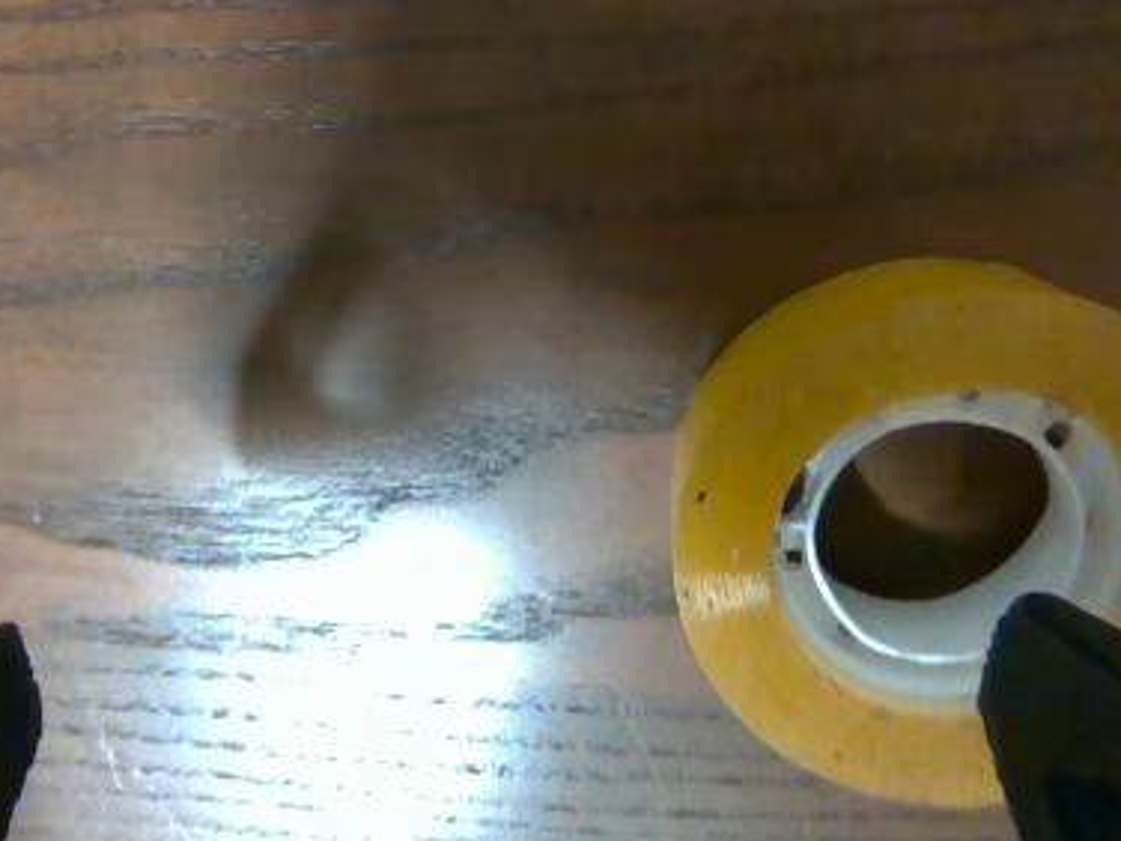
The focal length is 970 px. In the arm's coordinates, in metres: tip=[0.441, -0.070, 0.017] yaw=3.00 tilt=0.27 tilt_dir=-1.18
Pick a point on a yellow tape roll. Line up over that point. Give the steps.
Yellow tape roll: pixel (746, 553)
Spot straight below the gripper: (526, 573)
Gap right in the image ~ 0.024 m
Gap up in the image ~ 0.013 m
Image right, in the arm's axes = (cos(yaw), sin(yaw)) = (cos(3.00), sin(3.00)) = (-0.990, 0.141)
Image up, in the arm's axes = (-sin(yaw), cos(yaw)) = (-0.141, -0.990)
Move = gap right * image right + gap up * image up = 0.024 * (-0.990, 0.141) + 0.013 * (-0.141, -0.990) = (-0.026, -0.009) m
New position = tip + move = (0.441, -0.070) + (-0.026, -0.009) = (0.415, -0.079) m
Length of the move = sqrt((-0.026)**2 + (-0.009)**2) = 0.028 m
Lined up before moving (within 0.02 m)? 0.028 >= 0.02, so no
